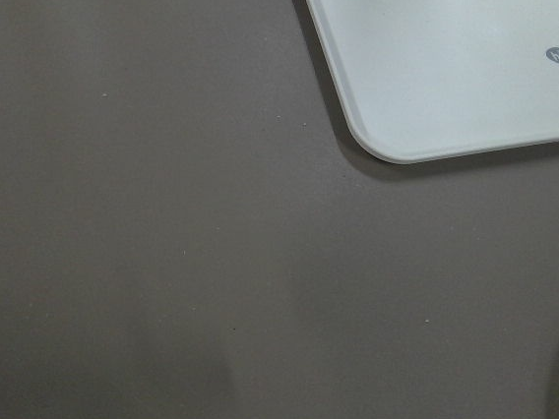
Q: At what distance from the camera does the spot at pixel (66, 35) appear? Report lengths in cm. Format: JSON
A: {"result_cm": 29.9}
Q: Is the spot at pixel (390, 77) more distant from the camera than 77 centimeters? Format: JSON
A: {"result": false}
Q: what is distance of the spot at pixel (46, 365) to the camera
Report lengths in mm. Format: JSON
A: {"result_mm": 223}
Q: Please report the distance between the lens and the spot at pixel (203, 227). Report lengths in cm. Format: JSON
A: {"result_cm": 26.4}
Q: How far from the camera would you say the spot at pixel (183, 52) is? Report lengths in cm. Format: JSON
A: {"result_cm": 30.9}
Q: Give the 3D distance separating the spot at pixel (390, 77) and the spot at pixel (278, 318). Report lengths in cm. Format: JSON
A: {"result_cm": 19.1}
